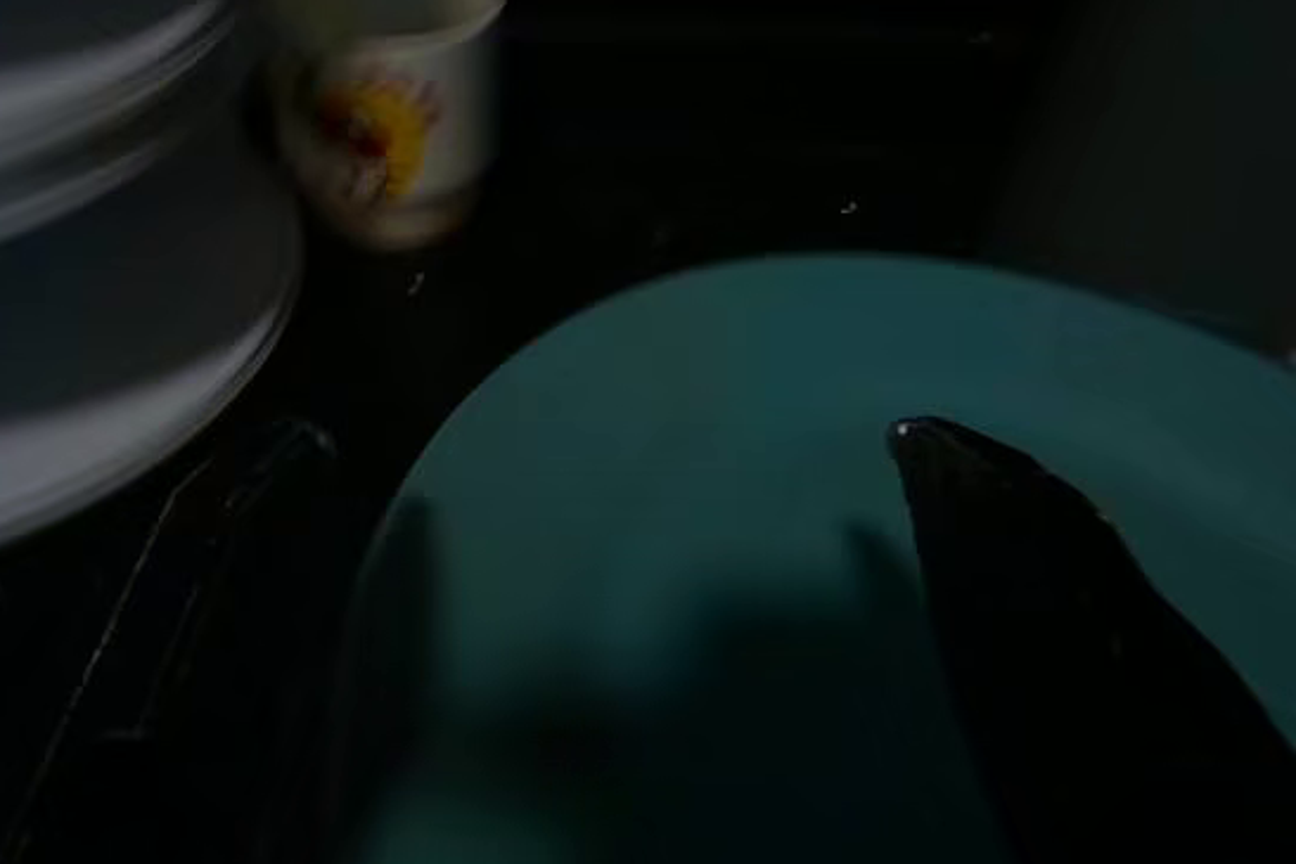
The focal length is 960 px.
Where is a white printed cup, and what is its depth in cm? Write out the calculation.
Pixel: (382, 60)
Edge pixels: (273, 99), (491, 99)
Size in pixels = 491 - 273 = 218 px
Actual size ~ 7.4 cm
Depth = focal length * actual size / size in pixels = 960 * 7.4 / 218 = 32.6 cm
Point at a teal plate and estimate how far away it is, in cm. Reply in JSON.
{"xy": [645, 682], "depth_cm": 13.6}
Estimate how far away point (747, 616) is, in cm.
14.5
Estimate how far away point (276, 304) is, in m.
0.310
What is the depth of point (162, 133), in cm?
21.5
